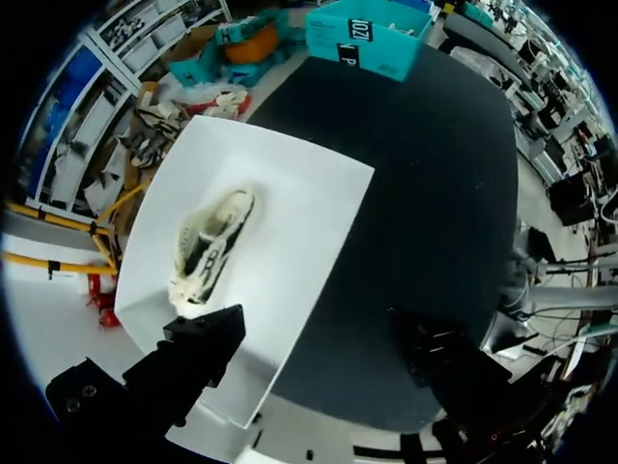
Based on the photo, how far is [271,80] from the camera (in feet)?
4.293

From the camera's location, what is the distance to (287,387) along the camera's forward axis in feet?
1.008

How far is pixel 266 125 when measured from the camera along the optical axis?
15.34 inches

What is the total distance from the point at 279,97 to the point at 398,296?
1.639ft

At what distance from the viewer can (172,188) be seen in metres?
0.279

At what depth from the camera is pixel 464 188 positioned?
339 mm

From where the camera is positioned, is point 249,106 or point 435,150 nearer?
point 435,150

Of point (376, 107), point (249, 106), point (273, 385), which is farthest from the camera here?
point (249, 106)

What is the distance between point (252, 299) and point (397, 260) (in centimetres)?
26.0

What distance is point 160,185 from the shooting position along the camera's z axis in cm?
25.1

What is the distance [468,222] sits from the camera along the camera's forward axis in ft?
1.079

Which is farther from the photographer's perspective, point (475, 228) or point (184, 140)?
point (475, 228)

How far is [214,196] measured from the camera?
36.5cm

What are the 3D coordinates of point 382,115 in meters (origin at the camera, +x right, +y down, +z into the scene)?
(0.149, -0.269, 0.374)

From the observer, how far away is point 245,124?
0.753ft

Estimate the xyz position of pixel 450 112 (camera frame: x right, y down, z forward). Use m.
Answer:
(0.352, -0.325, 0.368)

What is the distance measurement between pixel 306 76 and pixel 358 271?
0.486 m

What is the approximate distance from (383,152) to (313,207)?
180 millimetres

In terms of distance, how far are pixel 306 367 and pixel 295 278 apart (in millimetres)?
166

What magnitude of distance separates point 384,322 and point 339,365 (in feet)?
0.367

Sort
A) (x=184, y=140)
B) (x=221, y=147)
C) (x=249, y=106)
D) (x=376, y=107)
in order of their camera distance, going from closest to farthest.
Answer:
1. (x=184, y=140)
2. (x=221, y=147)
3. (x=376, y=107)
4. (x=249, y=106)

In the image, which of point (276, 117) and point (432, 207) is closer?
point (432, 207)

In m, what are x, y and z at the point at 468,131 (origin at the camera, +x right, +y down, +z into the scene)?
(0.393, -0.270, 0.358)
